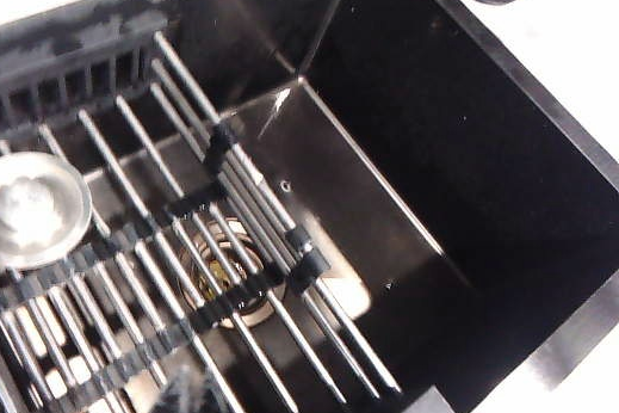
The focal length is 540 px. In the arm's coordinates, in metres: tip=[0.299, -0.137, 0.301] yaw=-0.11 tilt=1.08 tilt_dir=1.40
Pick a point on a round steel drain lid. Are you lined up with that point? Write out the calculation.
Round steel drain lid: pixel (23, 210)
Spot straight below the gripper: below the picture
Offset right in the picture ~ -0.114 m
Offset up in the picture ~ 0.157 m
Picture right, in the arm's axes = (cos(yaw), sin(yaw)) = (cos(-0.11), sin(-0.11)) = (0.994, -0.110)
Picture up, in the arm's axes = (-sin(yaw), cos(yaw)) = (0.110, 0.994)
Move = offset right * picture right + offset up * picture up = -0.114 * (0.994, -0.110) + 0.157 * (0.110, 0.994) = (-0.096, 0.169) m
Target = tip + move = (0.299, -0.137) + (-0.096, 0.169) = (0.203, 0.032) m
Length of the move = sqrt((-0.096)**2 + 0.169**2) = 0.194 m
Lined up (within 0.02 m)? 0.194 >= 0.02, so no
